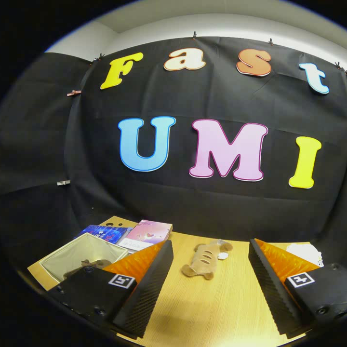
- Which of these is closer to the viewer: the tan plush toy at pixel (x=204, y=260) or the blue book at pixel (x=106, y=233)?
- The tan plush toy
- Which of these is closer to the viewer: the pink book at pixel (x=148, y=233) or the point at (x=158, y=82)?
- The pink book at pixel (x=148, y=233)
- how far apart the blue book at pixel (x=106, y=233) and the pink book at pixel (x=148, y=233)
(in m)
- Approximately 0.236 m
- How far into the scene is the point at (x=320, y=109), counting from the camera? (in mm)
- Approximately 491 mm
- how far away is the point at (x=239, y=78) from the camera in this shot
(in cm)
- Approximately 61.8 cm
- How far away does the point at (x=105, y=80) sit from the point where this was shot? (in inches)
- Approximately 34.7 in
